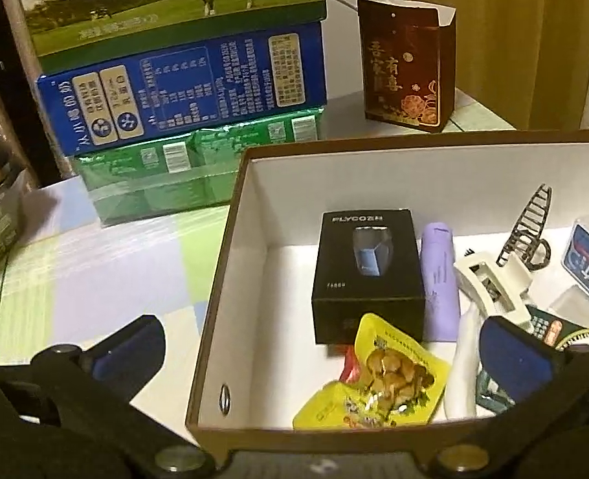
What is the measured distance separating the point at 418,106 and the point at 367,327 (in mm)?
340

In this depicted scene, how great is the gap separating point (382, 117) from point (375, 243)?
281 mm

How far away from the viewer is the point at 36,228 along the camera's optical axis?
536mm

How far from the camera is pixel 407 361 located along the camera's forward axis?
320mm

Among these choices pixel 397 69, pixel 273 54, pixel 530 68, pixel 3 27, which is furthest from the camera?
pixel 3 27

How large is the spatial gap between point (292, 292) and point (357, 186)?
0.360 feet

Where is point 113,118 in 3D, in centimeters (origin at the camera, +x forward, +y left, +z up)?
(43.9, 17.9, 11.5)

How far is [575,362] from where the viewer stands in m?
0.083

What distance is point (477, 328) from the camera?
358 millimetres

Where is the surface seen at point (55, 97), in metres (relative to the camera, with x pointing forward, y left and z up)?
(0.410, 0.233, 0.132)

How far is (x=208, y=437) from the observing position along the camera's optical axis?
0.716 feet

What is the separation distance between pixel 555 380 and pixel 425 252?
1.099 ft

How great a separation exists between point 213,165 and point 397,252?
21.7 centimetres

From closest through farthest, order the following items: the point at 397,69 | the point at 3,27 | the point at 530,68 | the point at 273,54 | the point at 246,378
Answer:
the point at 246,378
the point at 273,54
the point at 397,69
the point at 530,68
the point at 3,27

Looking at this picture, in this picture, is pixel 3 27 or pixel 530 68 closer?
pixel 530 68

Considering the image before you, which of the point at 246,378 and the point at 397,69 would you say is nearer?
the point at 246,378

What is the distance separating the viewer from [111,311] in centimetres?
43.3

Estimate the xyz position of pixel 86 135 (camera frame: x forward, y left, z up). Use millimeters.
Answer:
(445, 210, 101)

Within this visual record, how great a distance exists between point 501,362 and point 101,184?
455 mm

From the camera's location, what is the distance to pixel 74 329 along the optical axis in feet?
1.380

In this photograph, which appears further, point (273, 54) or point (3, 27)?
point (3, 27)

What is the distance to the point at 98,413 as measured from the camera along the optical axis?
0.073 metres

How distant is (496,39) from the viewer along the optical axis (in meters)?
0.691
